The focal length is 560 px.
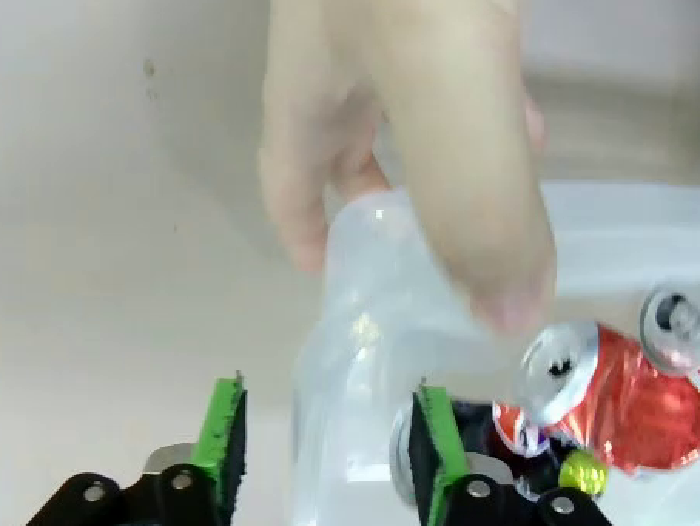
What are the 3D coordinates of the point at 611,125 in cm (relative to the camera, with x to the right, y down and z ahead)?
(16.7, -8.7, 32.3)

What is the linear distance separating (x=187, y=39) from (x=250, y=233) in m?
0.115

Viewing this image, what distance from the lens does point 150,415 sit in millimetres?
364

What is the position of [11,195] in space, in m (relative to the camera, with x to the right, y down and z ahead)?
(-0.196, -0.041, 0.283)

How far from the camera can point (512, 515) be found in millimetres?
102

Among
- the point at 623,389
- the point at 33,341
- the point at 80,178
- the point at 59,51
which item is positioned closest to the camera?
the point at 623,389

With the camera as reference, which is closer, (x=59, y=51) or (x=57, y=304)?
(x=59, y=51)

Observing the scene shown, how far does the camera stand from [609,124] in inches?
12.67

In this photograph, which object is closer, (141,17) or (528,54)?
(141,17)

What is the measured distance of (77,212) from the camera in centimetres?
29.5

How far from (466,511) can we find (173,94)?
0.830 feet

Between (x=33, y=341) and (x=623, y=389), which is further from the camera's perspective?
(x=33, y=341)

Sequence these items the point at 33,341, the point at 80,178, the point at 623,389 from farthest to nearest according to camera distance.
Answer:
1. the point at 33,341
2. the point at 80,178
3. the point at 623,389

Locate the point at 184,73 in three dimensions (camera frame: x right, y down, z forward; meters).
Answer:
(-0.085, -0.100, 0.273)

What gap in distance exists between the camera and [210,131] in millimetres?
290

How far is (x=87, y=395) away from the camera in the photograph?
13.76 inches

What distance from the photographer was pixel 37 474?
37.6 cm

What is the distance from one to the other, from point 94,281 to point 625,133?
0.346 m

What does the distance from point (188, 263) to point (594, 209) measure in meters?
0.222

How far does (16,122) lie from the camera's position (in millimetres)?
266

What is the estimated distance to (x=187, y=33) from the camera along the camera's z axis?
0.867ft

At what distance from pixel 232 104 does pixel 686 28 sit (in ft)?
0.968

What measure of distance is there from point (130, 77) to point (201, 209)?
84 mm
